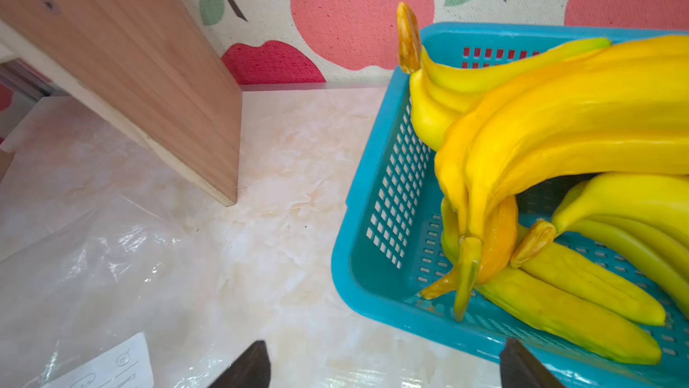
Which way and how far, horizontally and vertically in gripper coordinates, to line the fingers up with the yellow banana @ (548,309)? Right 12.4 cm, down 7.6 cm.
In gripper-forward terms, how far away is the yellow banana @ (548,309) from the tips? 9.2 cm.
